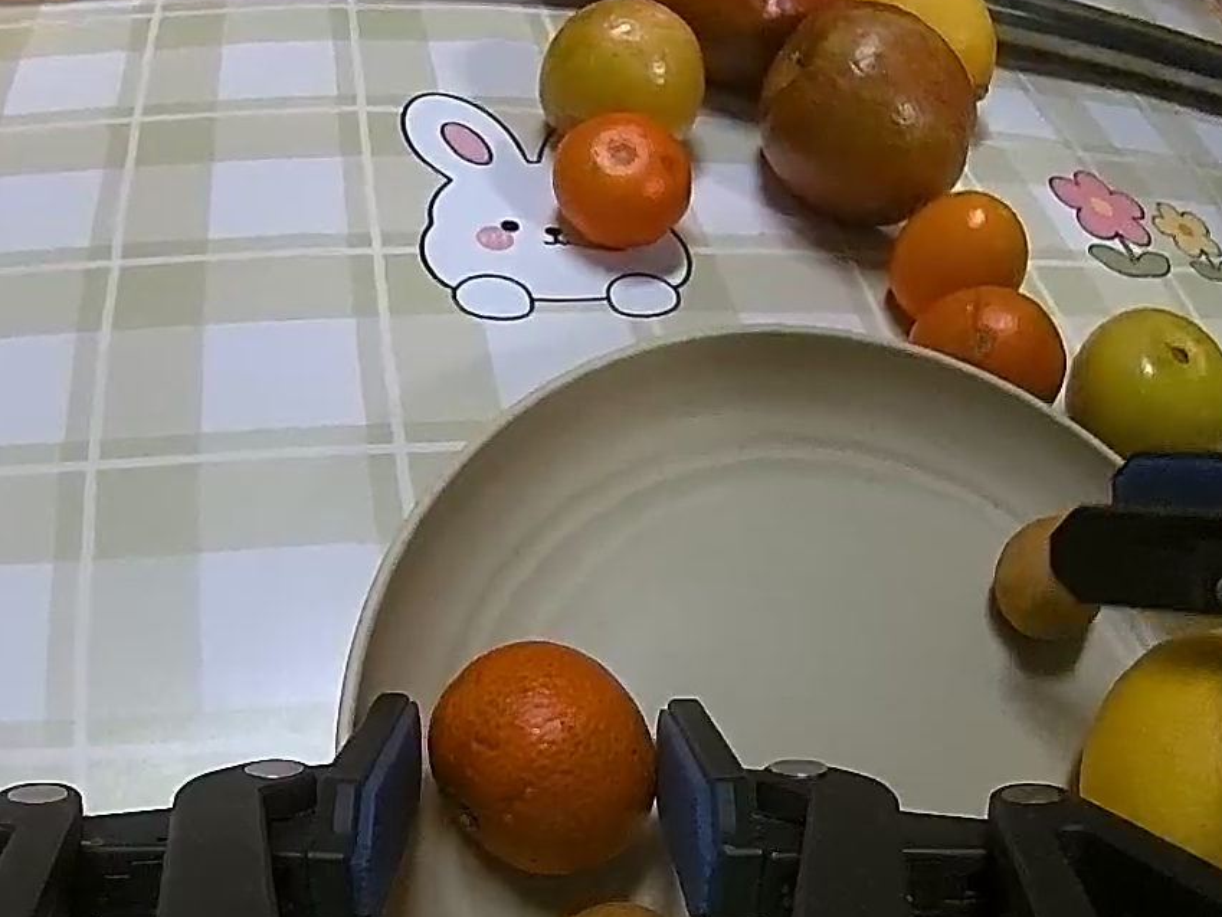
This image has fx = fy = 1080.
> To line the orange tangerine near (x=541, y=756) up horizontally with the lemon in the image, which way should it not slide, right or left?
left
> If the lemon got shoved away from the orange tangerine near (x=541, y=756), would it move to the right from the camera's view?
yes
